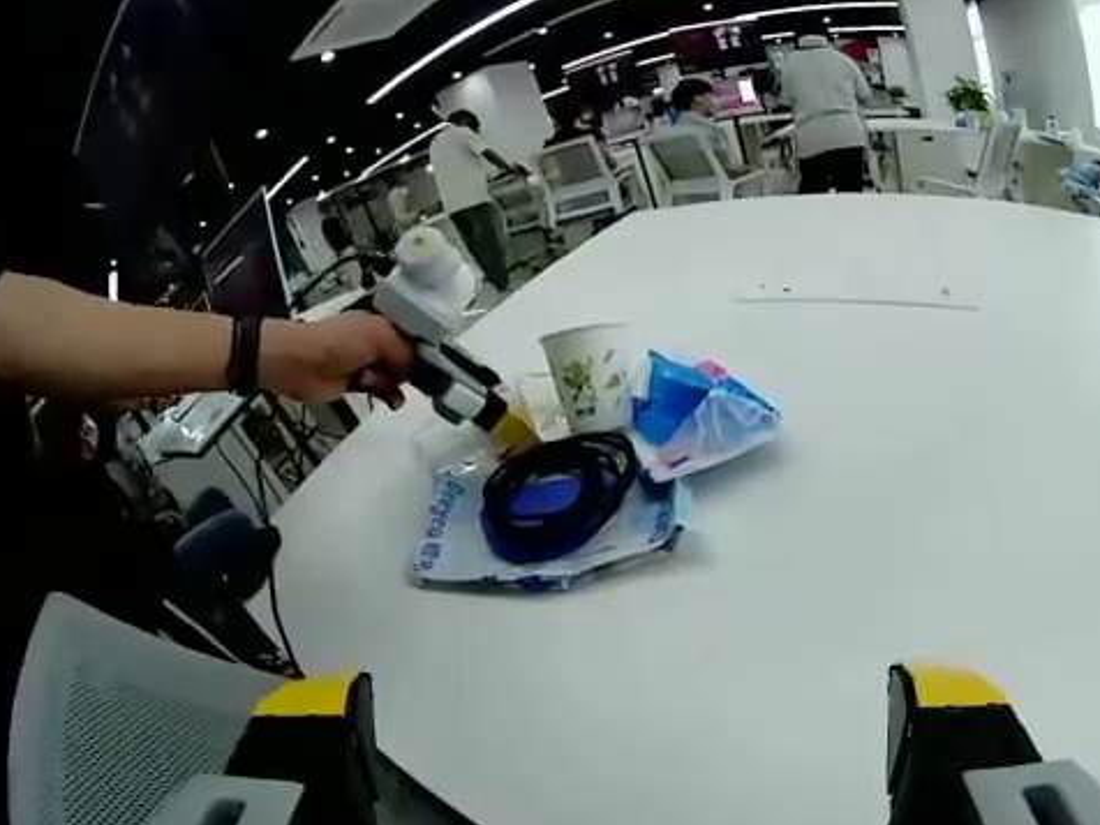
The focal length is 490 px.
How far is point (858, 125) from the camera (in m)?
1.778
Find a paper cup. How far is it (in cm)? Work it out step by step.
Location: (588, 357)
Edge pixels: (583, 327), (600, 431)
Span in pixels = √((600 - 583)² + (431 - 327)²) = 105 px
Actual span ≈ 7.9 cm
Distance = focal length × actual span / span in pixels = 490 × 7.9 / 105 = 36.9 cm
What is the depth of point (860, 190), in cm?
208.9
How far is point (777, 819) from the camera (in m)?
0.161
